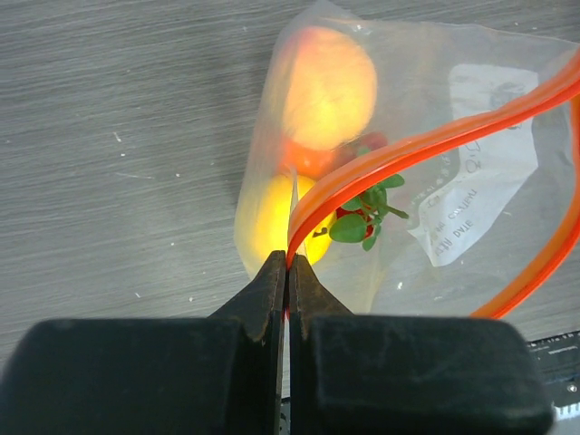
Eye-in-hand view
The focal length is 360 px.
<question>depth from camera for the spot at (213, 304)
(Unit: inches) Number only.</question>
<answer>15.5</answer>
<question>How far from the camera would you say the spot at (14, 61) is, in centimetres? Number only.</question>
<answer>32.2</answer>
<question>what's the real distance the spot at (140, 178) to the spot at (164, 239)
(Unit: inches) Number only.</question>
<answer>2.6</answer>
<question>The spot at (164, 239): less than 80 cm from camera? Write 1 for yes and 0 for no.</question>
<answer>1</answer>
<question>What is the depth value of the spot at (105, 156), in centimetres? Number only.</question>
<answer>34.9</answer>
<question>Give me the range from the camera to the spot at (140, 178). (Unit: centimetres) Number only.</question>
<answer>35.7</answer>
